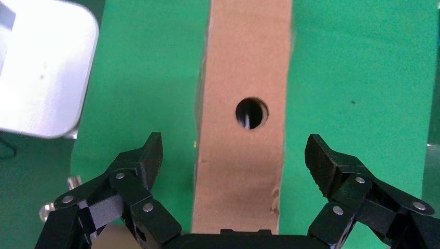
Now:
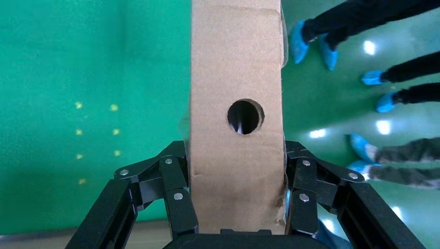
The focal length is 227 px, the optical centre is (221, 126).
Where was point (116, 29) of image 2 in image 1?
out of view
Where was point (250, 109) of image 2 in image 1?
moved
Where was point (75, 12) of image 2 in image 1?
out of view
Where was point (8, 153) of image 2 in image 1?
[116, 127]
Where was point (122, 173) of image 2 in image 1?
on the gripper
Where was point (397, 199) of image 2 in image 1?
out of view
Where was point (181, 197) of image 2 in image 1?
on the gripper
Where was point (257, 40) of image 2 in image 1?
moved
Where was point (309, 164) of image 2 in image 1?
on the gripper
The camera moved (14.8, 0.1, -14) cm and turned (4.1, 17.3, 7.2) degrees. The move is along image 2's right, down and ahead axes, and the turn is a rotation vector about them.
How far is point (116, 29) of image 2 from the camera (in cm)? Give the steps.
Match in image 1: out of view, so can't triangulate
Depth by eye ≈ 55.6 cm
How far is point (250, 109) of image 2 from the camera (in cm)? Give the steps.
Match in image 1: it moved, so can't triangulate
Depth by eye ≈ 12.3 cm
